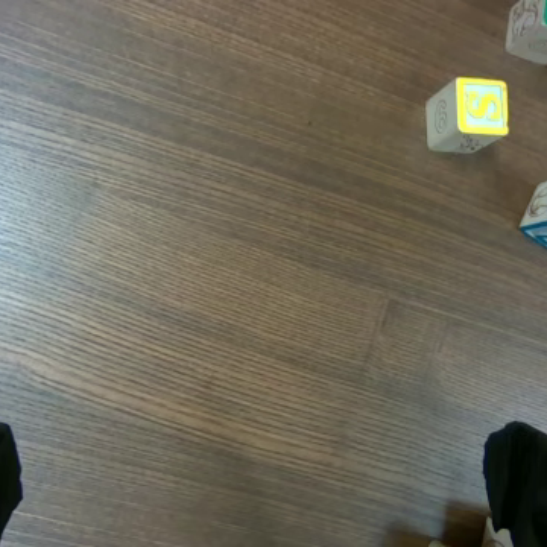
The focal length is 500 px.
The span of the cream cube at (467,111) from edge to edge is 4cm.
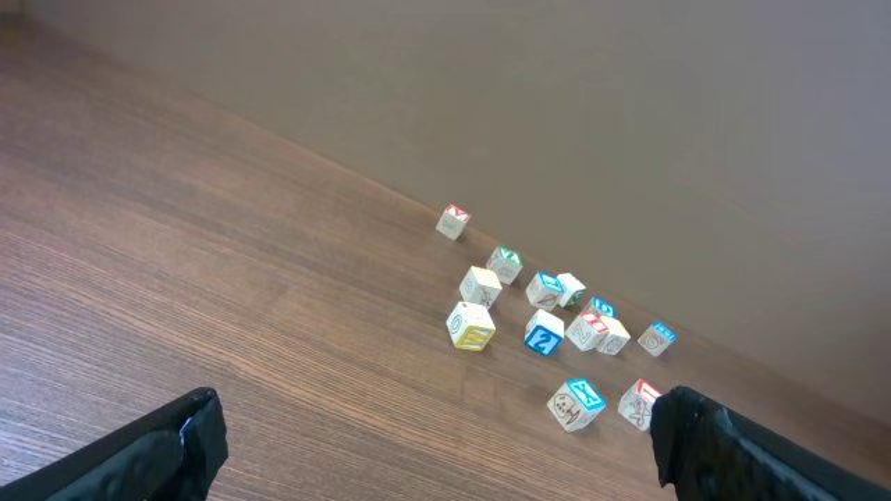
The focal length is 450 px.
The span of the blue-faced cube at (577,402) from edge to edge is 4cm.
